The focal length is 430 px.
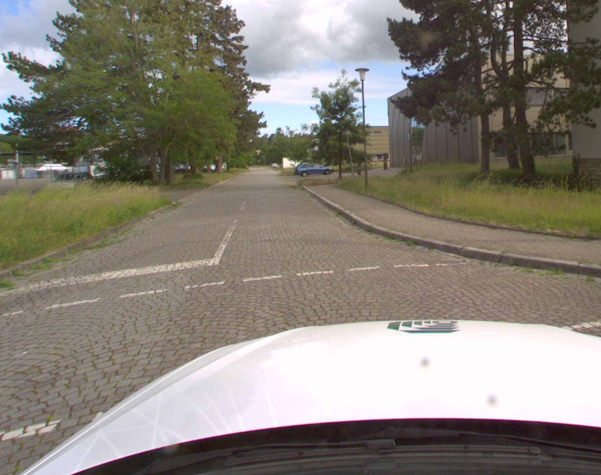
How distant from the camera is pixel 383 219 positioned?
10.6m

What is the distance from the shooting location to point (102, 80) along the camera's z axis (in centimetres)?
3227

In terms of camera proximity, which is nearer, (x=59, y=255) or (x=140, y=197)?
(x=59, y=255)

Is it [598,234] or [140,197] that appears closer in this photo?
[598,234]

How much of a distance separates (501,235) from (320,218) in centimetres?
571

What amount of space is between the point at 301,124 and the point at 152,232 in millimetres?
19703

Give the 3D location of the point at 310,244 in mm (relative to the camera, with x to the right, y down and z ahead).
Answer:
(263, 116, 8591)

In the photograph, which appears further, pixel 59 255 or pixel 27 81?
pixel 27 81

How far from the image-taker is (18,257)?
29.6 feet

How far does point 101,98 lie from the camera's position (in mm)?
30394

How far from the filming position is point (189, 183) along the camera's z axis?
37.3 metres

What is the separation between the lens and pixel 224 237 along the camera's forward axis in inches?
400

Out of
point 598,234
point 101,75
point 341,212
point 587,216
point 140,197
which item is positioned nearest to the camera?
point 598,234

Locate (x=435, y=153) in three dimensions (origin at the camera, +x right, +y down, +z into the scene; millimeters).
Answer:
(14086, -8419, 42994)

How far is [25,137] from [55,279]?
1415 inches

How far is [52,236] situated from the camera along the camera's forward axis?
36.2ft

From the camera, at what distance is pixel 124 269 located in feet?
25.4

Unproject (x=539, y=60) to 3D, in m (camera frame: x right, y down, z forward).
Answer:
(9.50, -6.88, 14.80)

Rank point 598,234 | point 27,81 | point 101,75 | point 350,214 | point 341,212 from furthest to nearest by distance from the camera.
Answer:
point 27,81 > point 101,75 > point 341,212 > point 350,214 > point 598,234

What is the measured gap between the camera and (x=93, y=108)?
123 ft

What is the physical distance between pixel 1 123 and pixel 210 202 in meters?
26.0

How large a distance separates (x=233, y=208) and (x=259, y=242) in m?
7.75

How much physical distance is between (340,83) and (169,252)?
23946 mm
